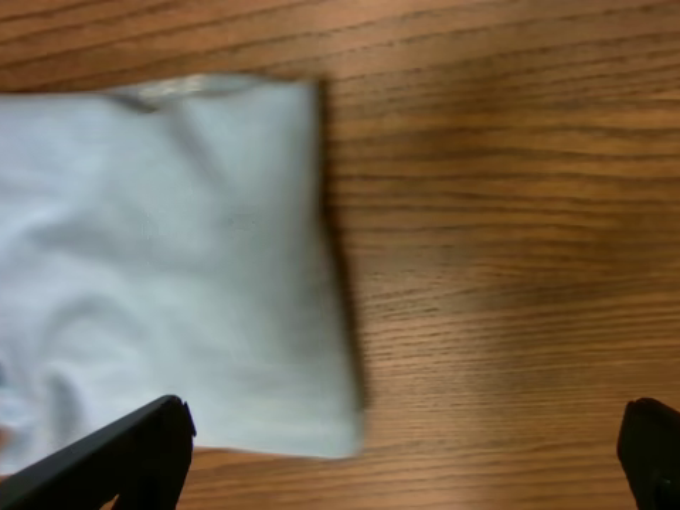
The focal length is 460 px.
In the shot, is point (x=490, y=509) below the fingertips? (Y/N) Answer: Y.
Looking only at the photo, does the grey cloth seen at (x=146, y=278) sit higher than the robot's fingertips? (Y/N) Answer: Y.
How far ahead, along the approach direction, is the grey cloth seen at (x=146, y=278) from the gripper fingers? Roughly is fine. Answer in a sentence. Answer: The along-axis distance from the fingertips to the grey cloth seen at (x=146, y=278) works out to 11 centimeters.
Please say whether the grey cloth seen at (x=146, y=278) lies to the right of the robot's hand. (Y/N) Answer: N
